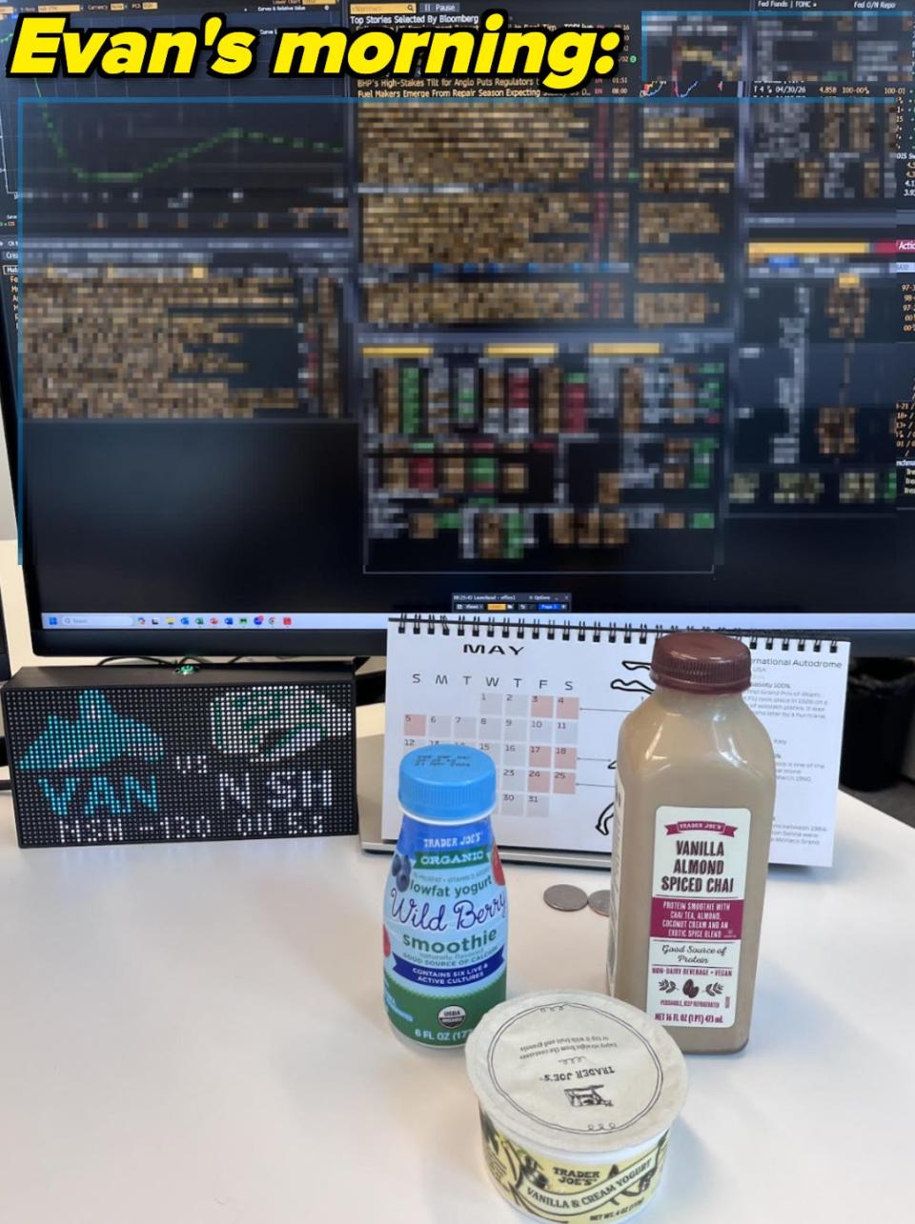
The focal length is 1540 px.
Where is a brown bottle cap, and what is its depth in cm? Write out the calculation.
Position in the image: (701, 662)
Endpoints: (652, 657), (748, 667)
Span in the image = sqrt((748 - 652)^2 + (667 - 657)^2) = 97 px
Real span ≈ 4.2 cm
Distance = focal length * real span / span in the image = 1540 * 4.2 / 97 = 66.7 cm
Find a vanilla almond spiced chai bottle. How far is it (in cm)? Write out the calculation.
Position in the image: (692, 846)
Endpoints: (685, 1052), (696, 632)
Span in the image = sqrt((696 - 685)^2 + (1052 - 632)^2) = 420 px
Real span ≈ 18.3 cm
Distance = focal length * real span / span in the image = 1540 * 18.3 / 420 = 67.1 cm
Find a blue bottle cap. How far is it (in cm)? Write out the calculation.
Position in the image: (447, 782)
Endpoints: (400, 781), (495, 784)
Span in the image = sqrt((495 - 400)^2 + (784 - 781)^2) = 95 px
Real span ≈ 4.2 cm
Distance = focal length * real span / span in the image = 1540 * 4.2 / 95 = 68.1 cm
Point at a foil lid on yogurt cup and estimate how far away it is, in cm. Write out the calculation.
Position in the image: (577, 1073)
Endpoints: (467, 1052), (685, 1093)
Span in the image = sqrt((685 - 467)^2 + (1093 - 1052)^2) = 222 px
Real span ≈ 9.0 cm
Distance = focal length * real span / span in the image = 1540 * 9.0 / 222 = 62.4 cm
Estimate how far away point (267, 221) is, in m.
0.82
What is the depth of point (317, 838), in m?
0.88
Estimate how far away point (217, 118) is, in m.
0.81
